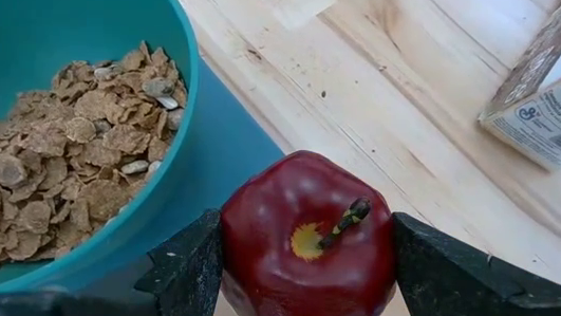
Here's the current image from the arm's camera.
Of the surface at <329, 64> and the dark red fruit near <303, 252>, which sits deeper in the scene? surface at <329, 64>
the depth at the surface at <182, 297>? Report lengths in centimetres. 7.0
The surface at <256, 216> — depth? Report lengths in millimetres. 95
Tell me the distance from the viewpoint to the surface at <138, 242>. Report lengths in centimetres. 17.4
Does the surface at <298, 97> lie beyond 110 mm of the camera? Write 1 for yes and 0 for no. 1
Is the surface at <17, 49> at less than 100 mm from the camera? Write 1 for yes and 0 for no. 0
